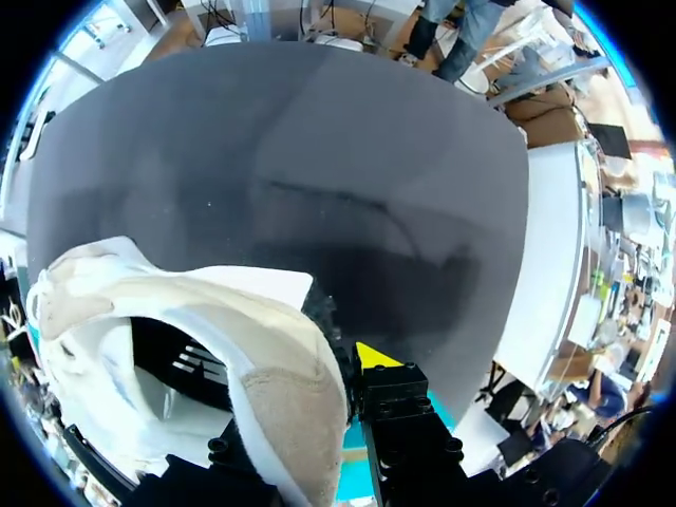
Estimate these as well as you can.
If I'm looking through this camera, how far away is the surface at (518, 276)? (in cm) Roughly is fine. 42 centimeters
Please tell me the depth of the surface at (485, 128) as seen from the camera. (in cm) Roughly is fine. 34 centimeters
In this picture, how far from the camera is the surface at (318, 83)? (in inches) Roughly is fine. 11 inches
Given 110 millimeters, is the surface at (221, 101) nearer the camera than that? nope
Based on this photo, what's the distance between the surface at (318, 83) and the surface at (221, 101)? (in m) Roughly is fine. 0.16 meters
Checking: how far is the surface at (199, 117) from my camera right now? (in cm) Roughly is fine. 26 centimeters
